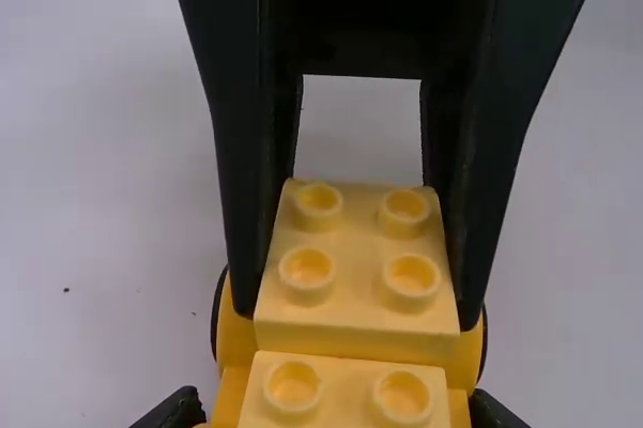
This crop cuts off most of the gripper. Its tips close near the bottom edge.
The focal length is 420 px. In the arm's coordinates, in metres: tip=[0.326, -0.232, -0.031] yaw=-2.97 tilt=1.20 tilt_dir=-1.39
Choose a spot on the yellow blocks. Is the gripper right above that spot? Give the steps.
Yellow blocks: pixel (360, 301)
Spot straight below the gripper: (328, 412)
Gap right in the image ≈ 0.006 m
Gap up in the image ≈ 0.004 m
Image right, in the arm's axes = (cos(yaw), sin(yaw)) = (cos(-2.97), sin(-2.97)) = (-0.985, -0.171)
Image up, in the arm's axes = (-sin(yaw), cos(yaw)) = (0.171, -0.985)
Move = gap right × image right + gap up × image up = 0.006 × (-0.985, -0.171) + 0.004 × (0.171, -0.985) = (-0.005, -0.005) m
New position = tip + move = (0.326, -0.232) + (-0.005, -0.005) = (0.321, -0.237) m
Length of the move = √((-0.005)² + (-0.005)²) = 0.007 m
Lined up (within 0.02 m)? 0.007 < 0.02, so yes
